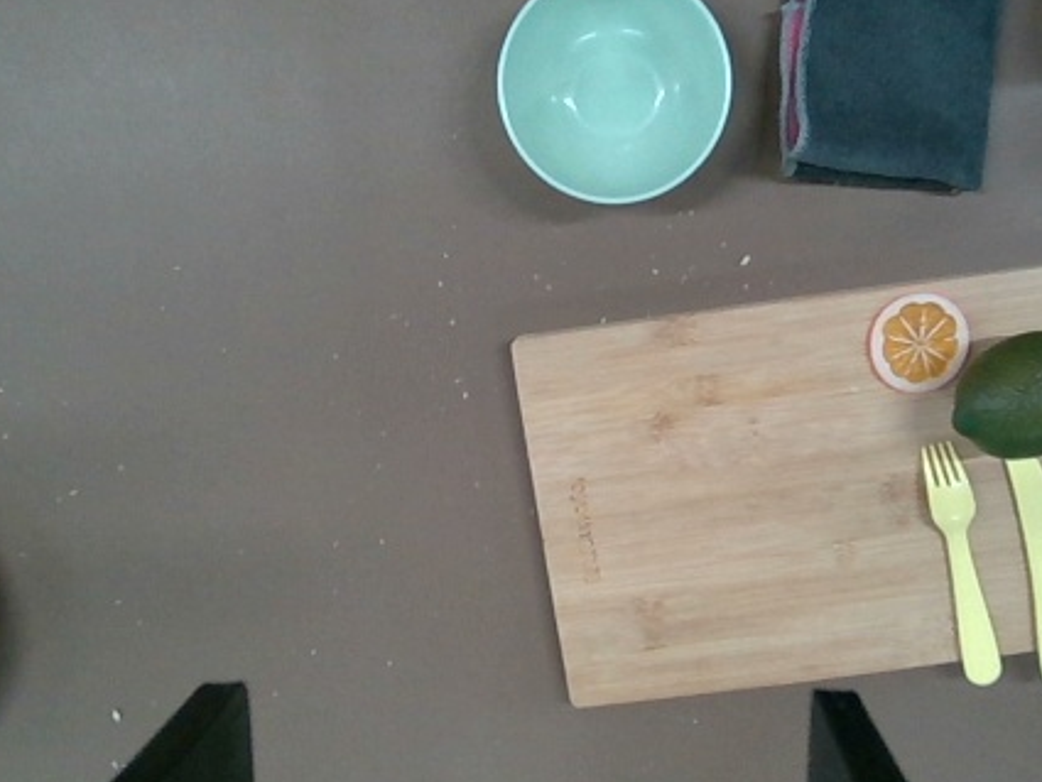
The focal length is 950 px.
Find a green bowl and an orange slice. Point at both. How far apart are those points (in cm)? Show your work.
Green bowl: pixel (614, 67), depth ≈ 52.0 cm
Orange slice: pixel (920, 339), depth ≈ 54.0 cm
Difference in the image plane ≈ 23.0 cm
Depth difference = 54.0 - 52.0 = 2.0 cm
Total distance = √(difference in the image plane² + depth difference²) = √(23.0² + 2.0²) = 23.1 cm
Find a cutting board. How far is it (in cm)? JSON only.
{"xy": [739, 540], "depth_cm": 57.1}
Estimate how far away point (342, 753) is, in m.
0.62
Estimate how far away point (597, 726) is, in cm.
61.4
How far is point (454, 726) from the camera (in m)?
0.62
